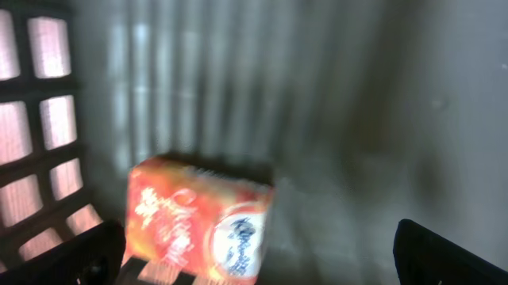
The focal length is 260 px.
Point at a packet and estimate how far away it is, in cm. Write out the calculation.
Pixel: (198, 207)
Edge pixels: (127, 208), (263, 232)
Span in the image = √((263 - 127)² + (232 - 208)²) = 138 px
Actual span ≈ 7.3 cm
Depth = focal length × actual span / span in the image = 260 × 7.3 / 138 = 13.8 cm
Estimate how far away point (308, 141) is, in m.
0.135
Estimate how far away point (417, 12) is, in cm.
11.0
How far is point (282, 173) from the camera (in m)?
0.142
